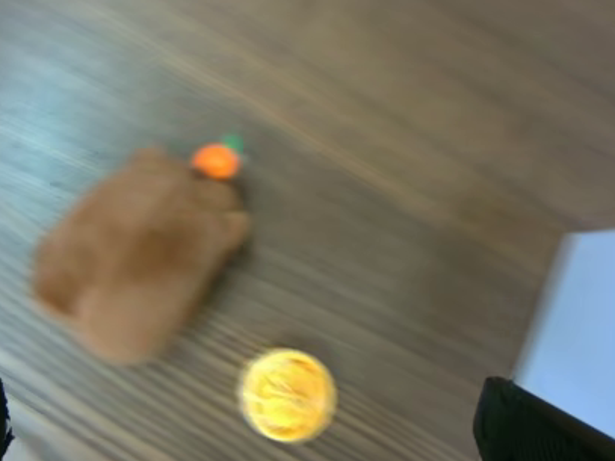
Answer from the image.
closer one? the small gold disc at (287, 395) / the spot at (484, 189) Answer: small gold disc at (287, 395)
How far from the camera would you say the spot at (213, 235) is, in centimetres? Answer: 23.8
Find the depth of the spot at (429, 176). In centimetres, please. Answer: 34.6
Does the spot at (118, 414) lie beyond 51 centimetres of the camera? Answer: No
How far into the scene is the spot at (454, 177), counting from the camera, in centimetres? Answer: 35.1
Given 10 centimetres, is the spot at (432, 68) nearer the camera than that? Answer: No
